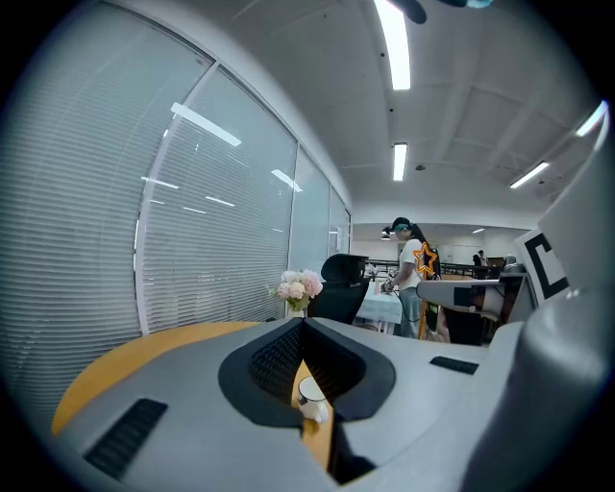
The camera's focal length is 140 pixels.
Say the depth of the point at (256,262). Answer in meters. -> Approx. 1.008 m
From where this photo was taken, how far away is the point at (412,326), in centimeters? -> Approx. 108.1 cm
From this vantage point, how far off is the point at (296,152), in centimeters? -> Approx. 140.5 cm
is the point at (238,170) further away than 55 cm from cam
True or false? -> True
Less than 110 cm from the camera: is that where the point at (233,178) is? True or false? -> True
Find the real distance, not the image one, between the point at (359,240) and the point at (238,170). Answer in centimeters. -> Approx. 486.9 cm
